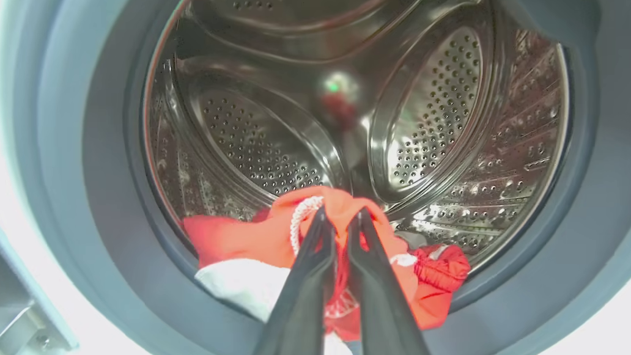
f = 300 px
Question: What distance separates the spot at pixel (512, 336) from the camera? Roughly is fine.
Answer: 192 mm

Question: What distance separates the spot at pixel (228, 59) from the camera? Roughly is fine.
Answer: 463 mm

Question: What distance separates the spot at pixel (539, 280) from the camera? Roughly is fine.
Answer: 186 mm

